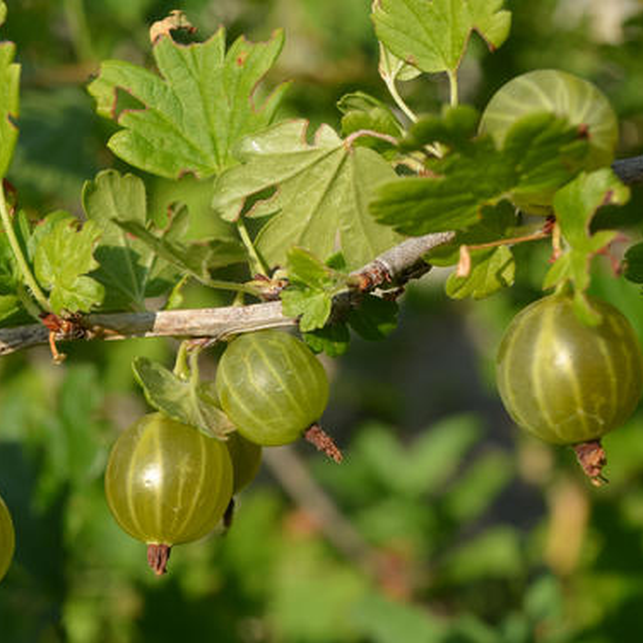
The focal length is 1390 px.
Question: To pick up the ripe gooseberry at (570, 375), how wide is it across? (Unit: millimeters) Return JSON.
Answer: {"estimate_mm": 17}

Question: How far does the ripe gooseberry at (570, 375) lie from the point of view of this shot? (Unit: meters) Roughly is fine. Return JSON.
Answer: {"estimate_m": 0.16}

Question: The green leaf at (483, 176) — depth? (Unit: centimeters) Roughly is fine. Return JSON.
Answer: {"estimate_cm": 16}

